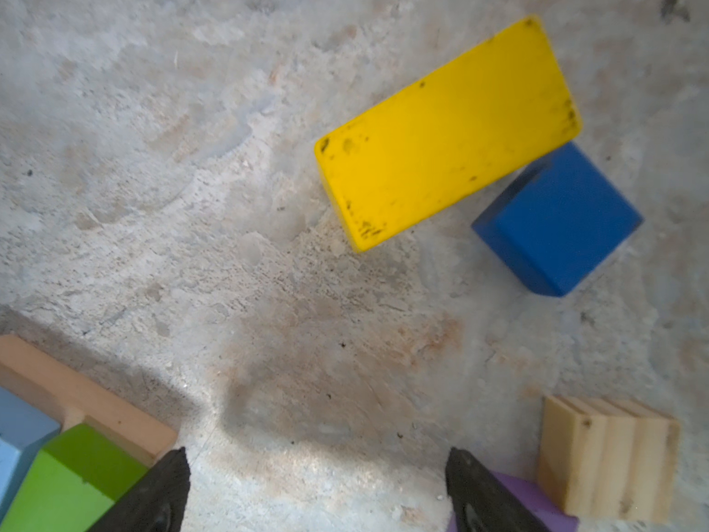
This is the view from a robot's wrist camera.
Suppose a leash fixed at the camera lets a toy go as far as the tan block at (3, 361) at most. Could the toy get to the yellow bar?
Yes
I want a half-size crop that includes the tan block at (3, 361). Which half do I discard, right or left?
Right
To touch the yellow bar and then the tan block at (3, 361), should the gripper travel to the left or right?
Left
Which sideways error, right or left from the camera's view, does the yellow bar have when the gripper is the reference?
Right
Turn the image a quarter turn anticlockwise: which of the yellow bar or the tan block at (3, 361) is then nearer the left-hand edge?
The yellow bar
